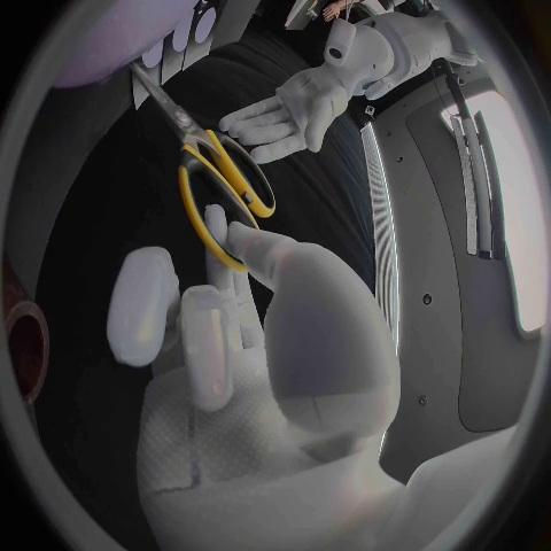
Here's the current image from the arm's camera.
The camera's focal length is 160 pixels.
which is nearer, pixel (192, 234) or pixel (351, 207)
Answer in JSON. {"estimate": "pixel (192, 234)"}
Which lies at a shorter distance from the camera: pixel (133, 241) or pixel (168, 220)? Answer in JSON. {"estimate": "pixel (133, 241)"}
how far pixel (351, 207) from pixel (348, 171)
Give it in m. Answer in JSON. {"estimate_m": 0.36}
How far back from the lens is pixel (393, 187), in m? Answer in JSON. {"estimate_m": 1.33}
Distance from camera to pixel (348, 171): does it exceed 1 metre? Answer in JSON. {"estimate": true}
